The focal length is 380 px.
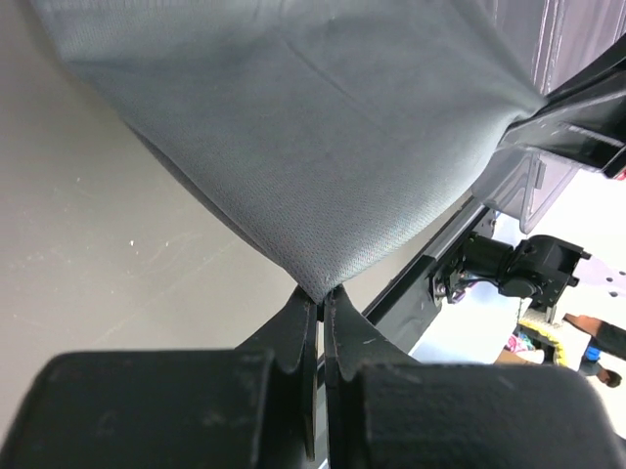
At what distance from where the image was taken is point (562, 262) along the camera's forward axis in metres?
0.503

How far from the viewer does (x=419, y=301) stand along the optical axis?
53.6cm

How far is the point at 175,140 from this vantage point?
15.6 centimetres

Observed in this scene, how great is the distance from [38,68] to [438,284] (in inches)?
20.21

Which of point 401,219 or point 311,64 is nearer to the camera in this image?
point 401,219

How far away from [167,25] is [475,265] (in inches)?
20.10

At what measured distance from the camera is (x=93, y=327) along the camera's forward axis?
8.46 inches

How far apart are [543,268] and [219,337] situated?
42.3cm

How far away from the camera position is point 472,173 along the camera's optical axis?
177 mm

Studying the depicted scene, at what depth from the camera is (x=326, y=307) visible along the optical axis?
0.108m

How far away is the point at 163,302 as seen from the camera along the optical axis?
0.799 feet

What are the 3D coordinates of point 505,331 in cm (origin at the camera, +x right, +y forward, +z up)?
(50.3, 101.9, -26.0)

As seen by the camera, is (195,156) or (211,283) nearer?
(195,156)

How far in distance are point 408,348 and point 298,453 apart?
0.519 m

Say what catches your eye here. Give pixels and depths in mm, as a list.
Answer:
- cloth [323, 147]: 165 mm

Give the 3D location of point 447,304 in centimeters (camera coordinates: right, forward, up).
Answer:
(21.2, 62.3, -11.3)

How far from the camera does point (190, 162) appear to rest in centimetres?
14.8

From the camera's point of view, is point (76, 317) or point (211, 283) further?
point (211, 283)
